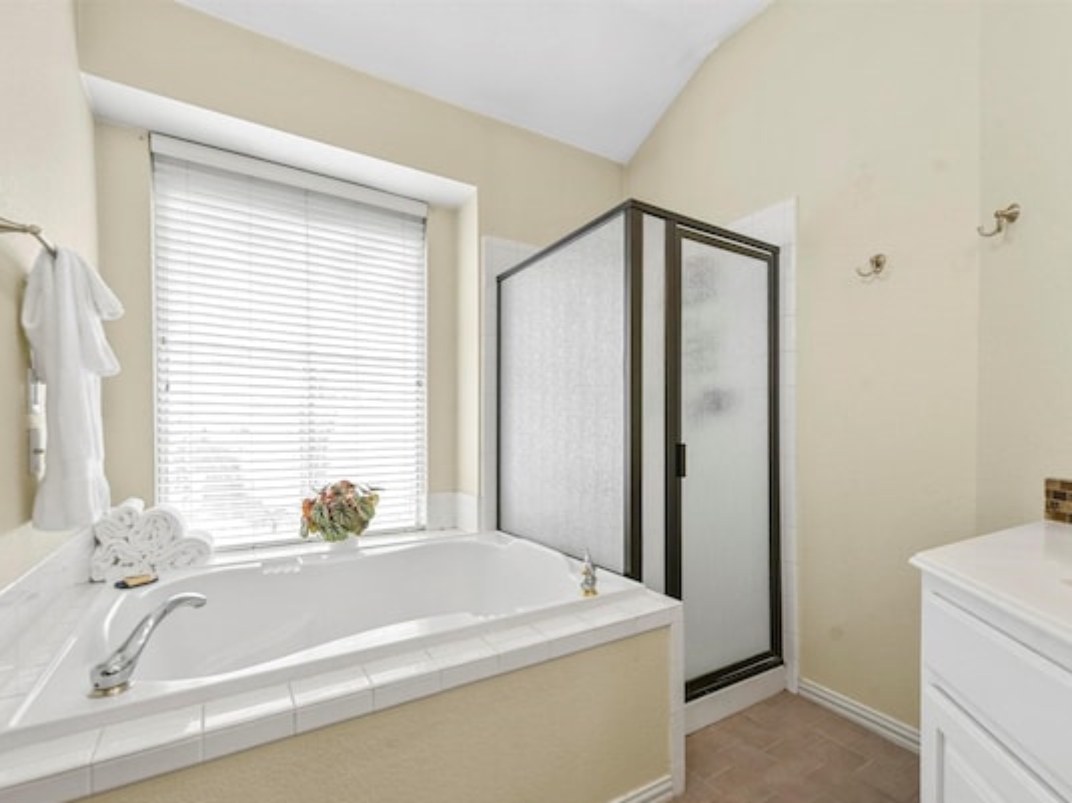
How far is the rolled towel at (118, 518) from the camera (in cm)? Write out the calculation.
Opposite edges: (138, 497), (95, 544)
Actual span ≈ 22.8 cm
Apparent span = sqrt((138 - 95)^2 + (544 - 497)^2) = 64 px
Focal length ≈ 490 px
Depth = focal length * actual span / apparent span = 490 * 22.8 / 64 = 174.6 cm
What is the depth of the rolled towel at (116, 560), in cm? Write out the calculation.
Opposite edges: (89, 567), (151, 562)
Actual span ≈ 22.1 cm
Apparent span = sqrt((151 - 89)^2 + (567 - 562)^2) = 62 px
Depth = focal length * actual span / apparent span = 490 * 22.1 / 62 = 174.7 cm
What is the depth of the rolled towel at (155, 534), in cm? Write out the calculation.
Opposite edges: (131, 532), (186, 532)
Actual span ≈ 20.4 cm
Apparent span = 186 - 131 = 55 px
Depth = focal length * actual span / apparent span = 490 * 20.4 / 55 = 181.7 cm
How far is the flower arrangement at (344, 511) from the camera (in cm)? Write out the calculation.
Opposite edges: (300, 506), (378, 506)
Actual span ≈ 34.9 cm
Apparent span = 378 - 300 = 78 px
Depth = focal length * actual span / apparent span = 490 * 34.9 / 78 = 219.2 cm
